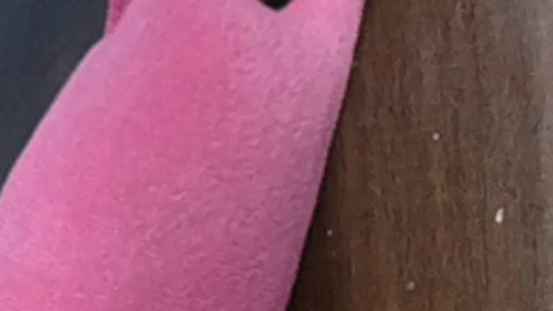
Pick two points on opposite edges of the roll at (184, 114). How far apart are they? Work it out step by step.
Real size: about 5.4 cm
Opposite edges: (70, 77), (326, 162)
Apparent size = sqrt((326 - 70)^2 + (162 - 77)^2) = 270 px
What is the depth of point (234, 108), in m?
0.115
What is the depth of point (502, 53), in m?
0.135
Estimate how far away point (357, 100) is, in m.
0.154
